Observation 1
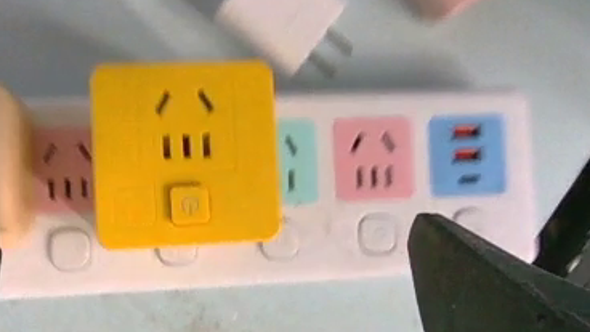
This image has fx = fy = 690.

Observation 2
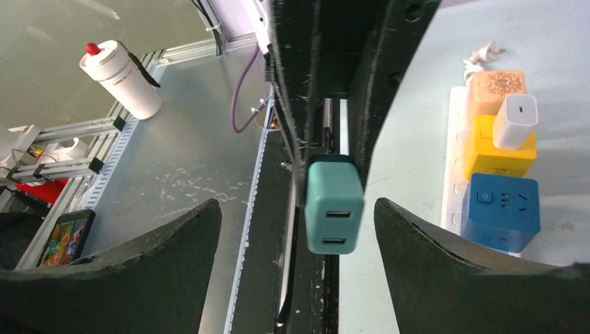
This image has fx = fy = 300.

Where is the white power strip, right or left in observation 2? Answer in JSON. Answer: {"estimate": "right"}
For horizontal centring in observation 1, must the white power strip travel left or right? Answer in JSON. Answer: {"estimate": "left"}
